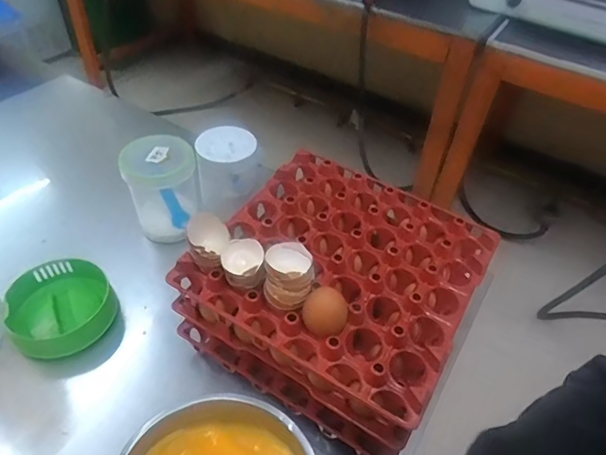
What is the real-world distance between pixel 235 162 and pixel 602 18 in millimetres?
1349

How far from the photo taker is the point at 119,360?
0.58 m

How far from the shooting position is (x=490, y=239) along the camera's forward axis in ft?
1.82

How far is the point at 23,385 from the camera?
550 millimetres

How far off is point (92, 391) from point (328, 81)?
2192mm

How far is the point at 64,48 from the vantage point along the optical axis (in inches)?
97.65

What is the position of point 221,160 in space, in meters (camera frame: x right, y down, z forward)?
(-0.119, -0.098, 0.670)

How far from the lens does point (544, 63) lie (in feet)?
4.77

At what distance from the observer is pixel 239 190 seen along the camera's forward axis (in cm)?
71.1

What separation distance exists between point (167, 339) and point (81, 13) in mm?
1980

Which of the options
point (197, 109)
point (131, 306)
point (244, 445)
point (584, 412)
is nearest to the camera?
point (584, 412)

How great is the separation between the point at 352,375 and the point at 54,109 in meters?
0.80

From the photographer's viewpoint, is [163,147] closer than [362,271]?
No

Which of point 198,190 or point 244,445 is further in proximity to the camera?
point 198,190

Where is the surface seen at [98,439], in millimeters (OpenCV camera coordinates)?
(-227, 235, 511)

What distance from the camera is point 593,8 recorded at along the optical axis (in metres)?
1.44

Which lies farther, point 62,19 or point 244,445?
point 62,19

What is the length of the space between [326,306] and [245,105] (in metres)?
2.47

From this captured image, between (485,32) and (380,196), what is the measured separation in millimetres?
1371

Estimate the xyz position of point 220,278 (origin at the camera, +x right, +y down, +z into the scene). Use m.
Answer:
(-0.087, 0.053, 0.483)

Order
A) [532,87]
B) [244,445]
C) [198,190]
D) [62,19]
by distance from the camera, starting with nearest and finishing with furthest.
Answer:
[244,445]
[198,190]
[532,87]
[62,19]

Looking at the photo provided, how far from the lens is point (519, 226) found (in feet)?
6.91

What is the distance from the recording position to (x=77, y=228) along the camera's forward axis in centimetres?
71.4
